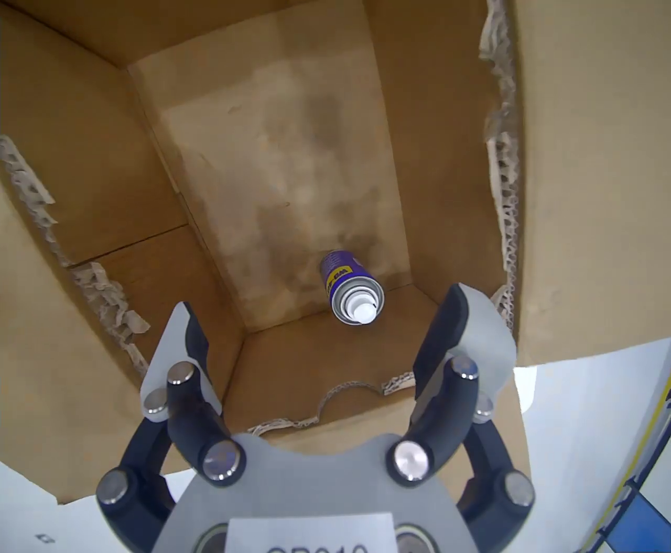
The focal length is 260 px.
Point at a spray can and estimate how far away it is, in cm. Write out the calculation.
Position in the image: (355, 294)
Edge pixels: (330, 305), (367, 271)
Size in pixels = sqrt((367 - 330)**2 + (305 - 271)**2) = 50 px
Actual size ~ 4.0 cm
Distance from the camera = focal length * actual size / size in pixels = 260 * 4.0 / 50 = 20.8 cm
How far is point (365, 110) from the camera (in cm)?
24.0
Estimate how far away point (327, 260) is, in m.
0.27
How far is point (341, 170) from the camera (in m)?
0.26
